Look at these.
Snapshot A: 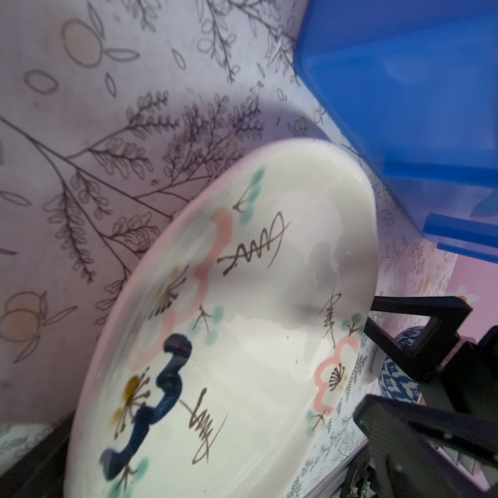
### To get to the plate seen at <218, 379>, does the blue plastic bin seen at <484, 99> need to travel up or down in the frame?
Down.

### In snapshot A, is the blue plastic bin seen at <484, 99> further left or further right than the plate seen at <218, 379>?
Right.

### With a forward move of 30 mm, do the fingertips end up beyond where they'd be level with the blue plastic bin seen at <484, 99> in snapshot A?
No.

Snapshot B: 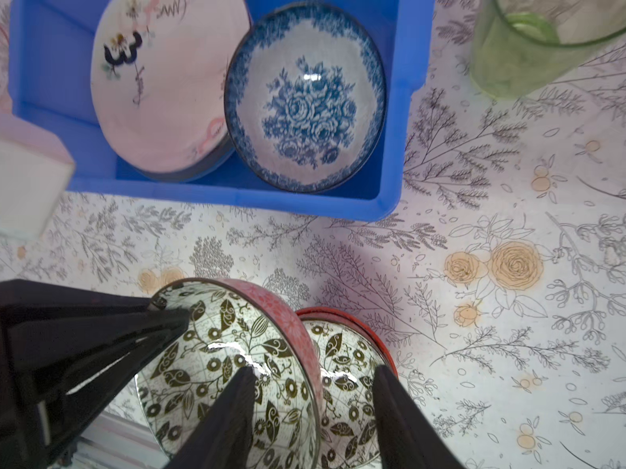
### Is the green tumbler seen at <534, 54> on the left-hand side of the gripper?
No.

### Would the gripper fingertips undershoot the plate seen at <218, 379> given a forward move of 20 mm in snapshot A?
Yes.

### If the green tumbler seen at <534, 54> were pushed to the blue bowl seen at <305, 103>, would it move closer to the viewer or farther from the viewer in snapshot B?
Farther.

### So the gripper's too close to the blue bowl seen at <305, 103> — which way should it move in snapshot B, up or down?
Down.

